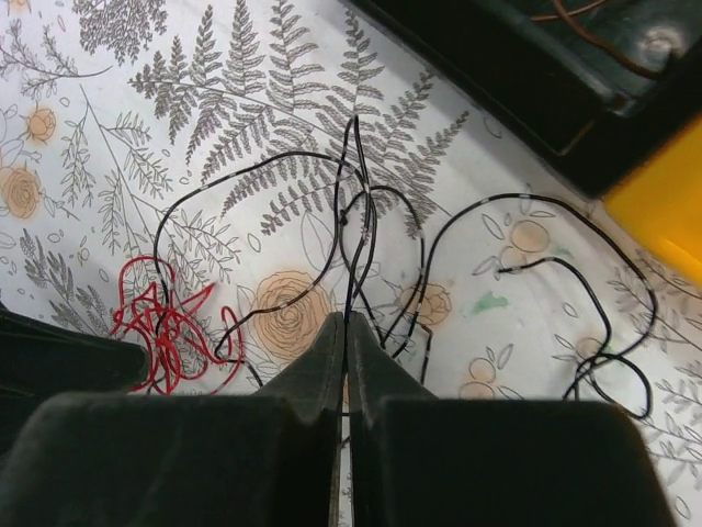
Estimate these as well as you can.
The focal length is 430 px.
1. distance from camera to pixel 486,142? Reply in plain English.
It's about 15.3 cm away.
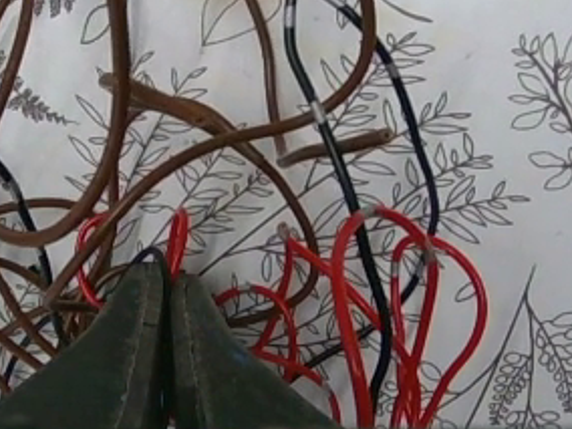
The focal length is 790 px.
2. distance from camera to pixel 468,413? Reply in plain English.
It's about 15.5 cm away.
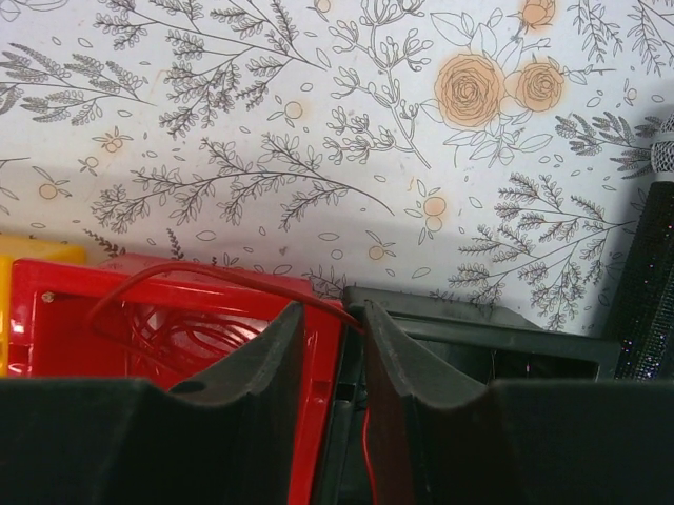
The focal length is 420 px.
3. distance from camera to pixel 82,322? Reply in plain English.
It's about 17.7 cm away.
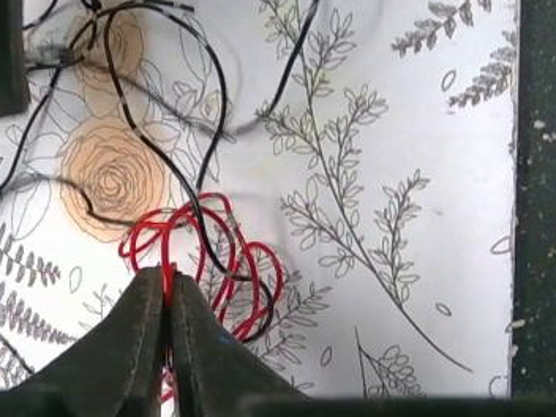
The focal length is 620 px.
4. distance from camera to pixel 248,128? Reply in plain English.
It's about 17.8 cm away.
